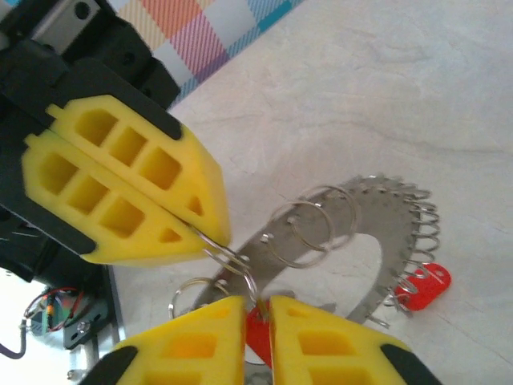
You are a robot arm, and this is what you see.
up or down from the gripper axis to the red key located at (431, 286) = Down.
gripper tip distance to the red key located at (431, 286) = 18.2cm.
